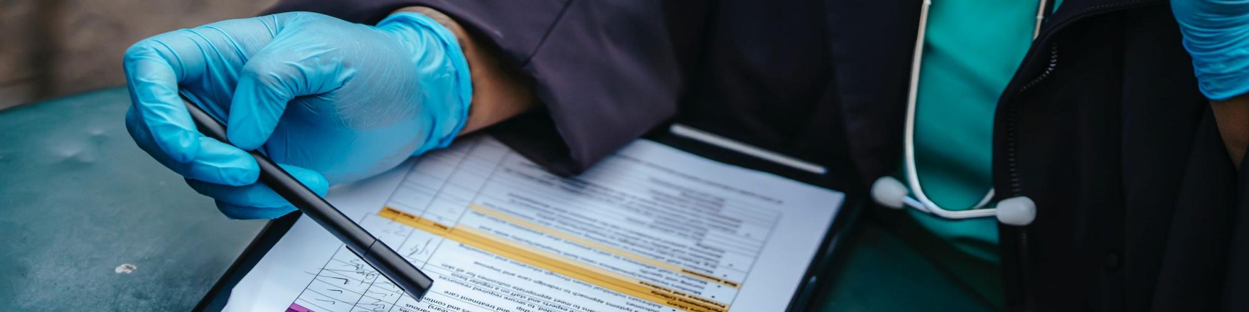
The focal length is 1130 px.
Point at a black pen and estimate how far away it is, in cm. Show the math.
Position in the image: (325, 213)
Edge pixels: (182, 101), (424, 291)
Span in pixels = sqrt((424 - 182)^2 + (291 - 101)^2) = 308 px
Real span ≈ 12.8 cm
Distance = focal length * real span / span in pixels = 1130 * 12.8 / 308 = 47.0 cm
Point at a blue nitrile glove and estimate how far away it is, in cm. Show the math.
Position in the image: (296, 100)
Edge pixels: (126, 115), (471, 87)
Span in pixels = sqrt((471 - 126)^2 + (115 - 87)^2) = 346 px
Real span ≈ 15.8 cm
Distance = focal length * real span / span in pixels = 1130 * 15.8 / 346 = 51.6 cm
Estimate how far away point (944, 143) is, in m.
0.572
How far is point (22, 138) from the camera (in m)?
0.587
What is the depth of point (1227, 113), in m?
0.443
